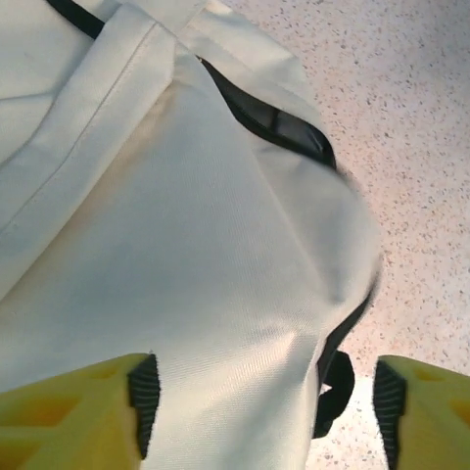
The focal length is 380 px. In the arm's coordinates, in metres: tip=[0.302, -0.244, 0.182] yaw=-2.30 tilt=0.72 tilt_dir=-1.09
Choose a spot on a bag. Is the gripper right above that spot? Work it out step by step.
Bag: pixel (148, 198)
Where the gripper would land: (205, 342)
Error right in the picture ≈ -0.031 m
Error up in the picture ≈ 0.073 m
Picture right, in the arm's axes = (cos(yaw), sin(yaw)) = (cos(-2.30), sin(-2.30)) = (-0.666, -0.746)
Picture up, in the arm's axes = (-sin(yaw), cos(yaw)) = (0.746, -0.666)
Move = error right · picture right + error up · picture up = -0.031 · (-0.666, -0.746) + 0.073 · (0.746, -0.666) = (0.075, -0.025) m
Goal = tip + move = (0.302, -0.244) + (0.075, -0.025) = (0.377, -0.269) m
Distance to move = √(0.075² + (-0.025)²) = 0.079 m
Lined up (within 0.02 m)? 0.079 ≥ 0.02, so no
